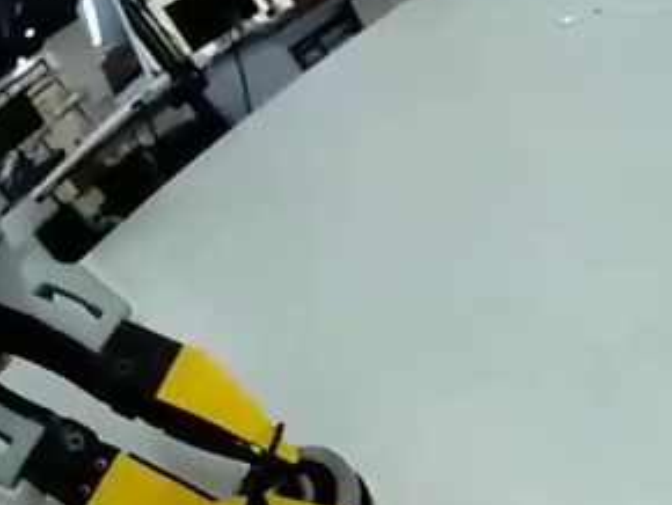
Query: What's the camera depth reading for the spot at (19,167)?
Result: 8 feet
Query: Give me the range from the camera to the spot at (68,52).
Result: 11 feet
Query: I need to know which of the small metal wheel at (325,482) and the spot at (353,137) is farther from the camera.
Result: the spot at (353,137)
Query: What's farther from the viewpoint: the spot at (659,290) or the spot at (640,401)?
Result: the spot at (659,290)
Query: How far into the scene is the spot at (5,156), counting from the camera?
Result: 8 feet
